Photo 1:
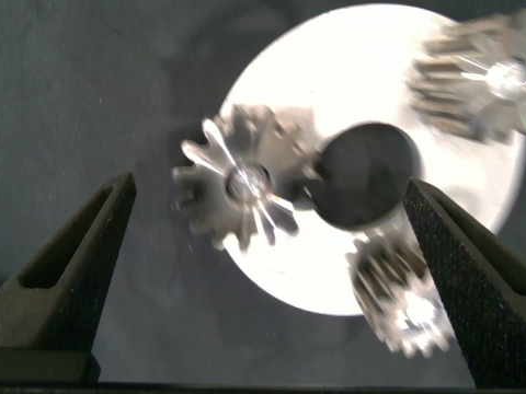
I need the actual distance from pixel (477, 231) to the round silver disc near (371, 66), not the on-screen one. Approximately 7.7 centimeters.
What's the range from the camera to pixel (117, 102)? 14.4 centimeters.
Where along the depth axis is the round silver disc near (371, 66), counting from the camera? The round silver disc near (371, 66) sits about 14.4 centimeters away.
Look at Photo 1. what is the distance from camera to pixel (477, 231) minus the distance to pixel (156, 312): About -7.9 centimeters.
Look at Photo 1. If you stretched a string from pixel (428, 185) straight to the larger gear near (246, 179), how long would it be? roughly 6.1 centimeters
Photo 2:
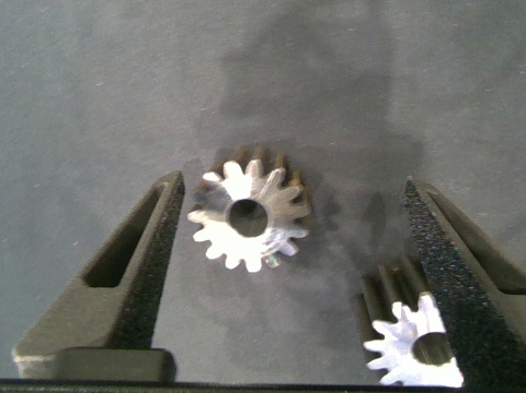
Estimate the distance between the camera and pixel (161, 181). The depth is 11.6 centimeters.
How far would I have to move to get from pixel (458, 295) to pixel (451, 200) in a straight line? Roughly 6.7 centimeters.
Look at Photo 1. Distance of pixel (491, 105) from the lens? I'd estimate 12.4 centimeters.
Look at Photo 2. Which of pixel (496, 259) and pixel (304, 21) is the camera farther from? Farther: pixel (304, 21)
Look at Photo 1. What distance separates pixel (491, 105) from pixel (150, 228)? That's roughly 14.3 centimeters.
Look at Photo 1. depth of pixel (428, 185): The camera is 11.9 centimeters from pixel (428, 185).
